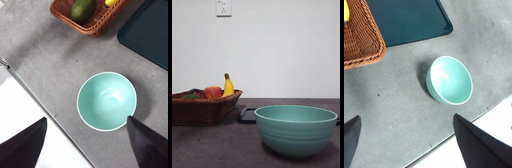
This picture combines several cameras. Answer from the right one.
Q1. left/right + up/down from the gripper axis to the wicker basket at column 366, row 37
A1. left: 89 mm / up: 27 mm

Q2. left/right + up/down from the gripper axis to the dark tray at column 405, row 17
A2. left: 8 mm / up: 65 mm

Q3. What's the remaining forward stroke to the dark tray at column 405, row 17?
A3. about 396 mm

